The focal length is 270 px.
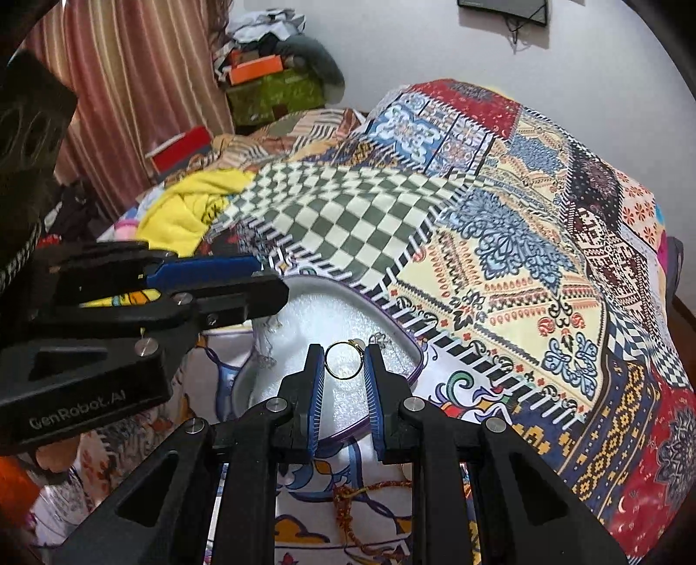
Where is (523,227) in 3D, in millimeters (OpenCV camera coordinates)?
(171, -56, 202)

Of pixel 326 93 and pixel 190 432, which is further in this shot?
pixel 326 93

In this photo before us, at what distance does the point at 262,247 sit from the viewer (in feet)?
0.72

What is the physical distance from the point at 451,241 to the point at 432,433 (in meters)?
0.15

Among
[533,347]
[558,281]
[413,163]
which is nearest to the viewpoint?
[533,347]

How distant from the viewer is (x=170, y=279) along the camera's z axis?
104 millimetres

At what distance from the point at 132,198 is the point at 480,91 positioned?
176.9 centimetres

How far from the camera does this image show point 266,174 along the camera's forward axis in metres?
0.32

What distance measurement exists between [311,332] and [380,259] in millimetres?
80

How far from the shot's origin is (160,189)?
635 mm

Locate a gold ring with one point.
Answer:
(344, 377)

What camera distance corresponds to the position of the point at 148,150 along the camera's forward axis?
1177 millimetres

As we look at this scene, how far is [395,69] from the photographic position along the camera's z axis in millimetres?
1047

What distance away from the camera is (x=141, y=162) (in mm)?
1156

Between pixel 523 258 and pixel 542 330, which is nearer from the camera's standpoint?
pixel 542 330

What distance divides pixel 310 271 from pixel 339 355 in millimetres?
77

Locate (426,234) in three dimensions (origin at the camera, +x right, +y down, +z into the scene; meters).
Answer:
(0.065, -0.040, 0.191)

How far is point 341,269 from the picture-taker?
19.9cm
